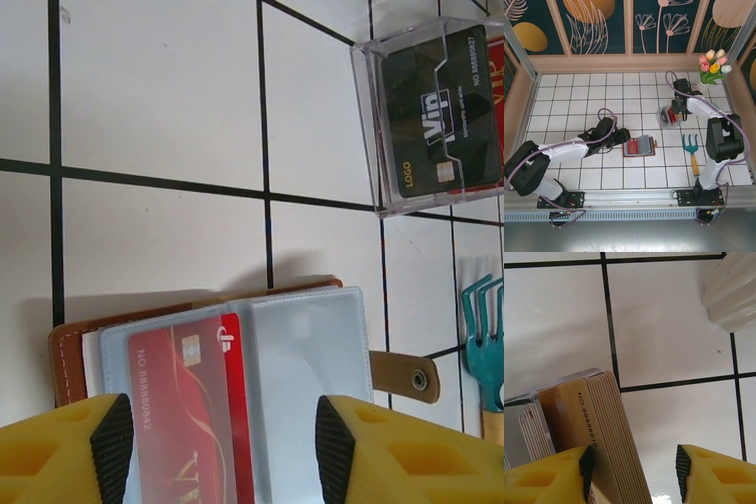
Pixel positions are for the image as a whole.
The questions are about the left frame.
1. what correction lines the end effector up with the black credit card seen at column 439, row 113? horizontal and vertical
Give it in m. Use a full sentence.
The alignment correction needed for the black credit card seen at column 439, row 113 in the tool frame is 0.125 m right and 0.040 m up.
2. How far should I advance the hand so its fingertips are level with the black credit card seen at column 439, row 113, in m? Use a full sentence.
The axial distance from the jaws to the black credit card seen at column 439, row 113 is 0.185 m.
